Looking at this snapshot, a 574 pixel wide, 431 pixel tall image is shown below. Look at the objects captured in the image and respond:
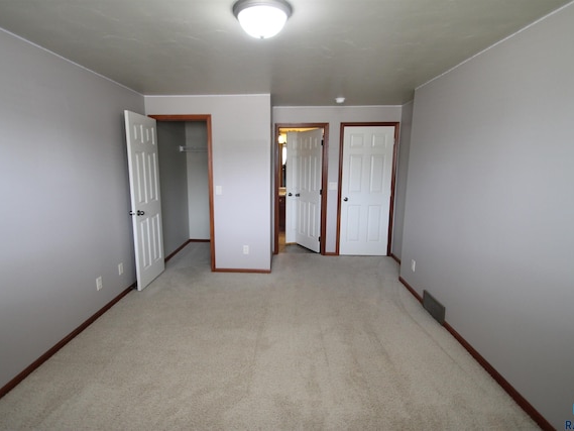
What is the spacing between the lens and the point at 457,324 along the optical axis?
97.2 inches

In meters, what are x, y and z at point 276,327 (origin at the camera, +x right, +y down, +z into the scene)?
(-0.10, 1.00, 2.60)

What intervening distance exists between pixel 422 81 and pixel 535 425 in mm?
2796

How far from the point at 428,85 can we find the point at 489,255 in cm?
180

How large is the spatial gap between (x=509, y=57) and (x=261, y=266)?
3.13 meters

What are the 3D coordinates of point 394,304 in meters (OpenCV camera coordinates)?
(1.11, 0.92, 3.07)

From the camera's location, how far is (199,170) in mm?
5131

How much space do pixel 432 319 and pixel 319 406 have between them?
5.13 feet

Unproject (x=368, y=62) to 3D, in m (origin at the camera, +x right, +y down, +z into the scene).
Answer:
(0.65, -1.23, 2.37)

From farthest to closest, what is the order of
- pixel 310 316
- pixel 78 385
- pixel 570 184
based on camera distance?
pixel 310 316 → pixel 78 385 → pixel 570 184

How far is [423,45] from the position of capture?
205cm

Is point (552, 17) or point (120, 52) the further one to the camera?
point (120, 52)

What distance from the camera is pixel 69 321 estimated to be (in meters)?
2.27

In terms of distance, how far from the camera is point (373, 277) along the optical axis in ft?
12.6

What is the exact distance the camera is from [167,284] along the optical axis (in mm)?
3440

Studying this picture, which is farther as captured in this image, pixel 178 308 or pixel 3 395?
pixel 178 308

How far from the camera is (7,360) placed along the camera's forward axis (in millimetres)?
1747

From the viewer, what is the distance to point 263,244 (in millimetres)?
3825

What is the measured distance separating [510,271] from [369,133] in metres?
2.99

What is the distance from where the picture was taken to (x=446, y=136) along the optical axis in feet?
8.69

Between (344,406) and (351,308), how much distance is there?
127 cm

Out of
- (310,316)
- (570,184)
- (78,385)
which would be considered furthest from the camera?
(310,316)

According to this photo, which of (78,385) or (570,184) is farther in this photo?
(78,385)
